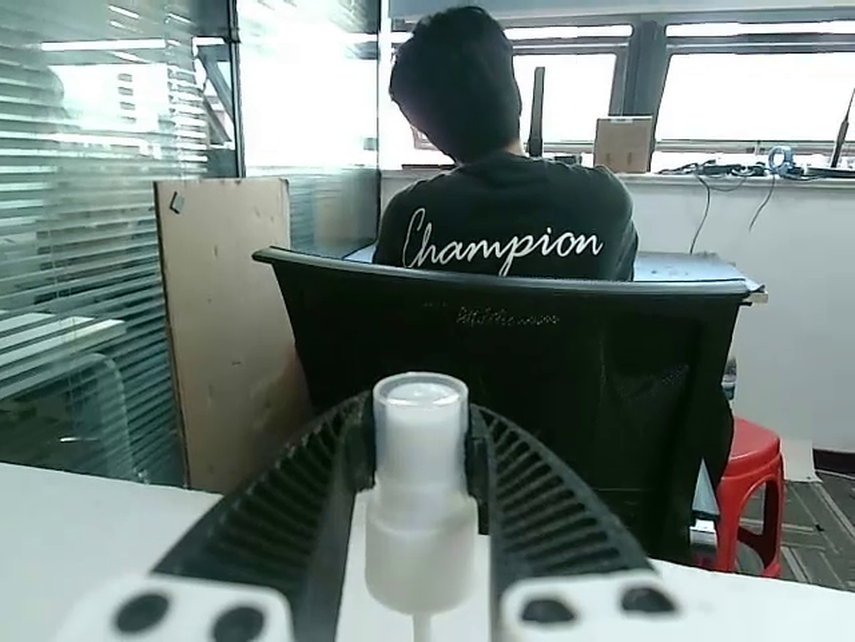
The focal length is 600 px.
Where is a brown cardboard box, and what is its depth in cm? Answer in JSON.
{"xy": [624, 139], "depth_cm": 194.8}
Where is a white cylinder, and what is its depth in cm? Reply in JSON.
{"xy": [422, 515], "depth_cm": 13.0}
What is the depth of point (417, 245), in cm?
86.5
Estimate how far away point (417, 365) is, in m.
0.639
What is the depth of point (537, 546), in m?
0.088
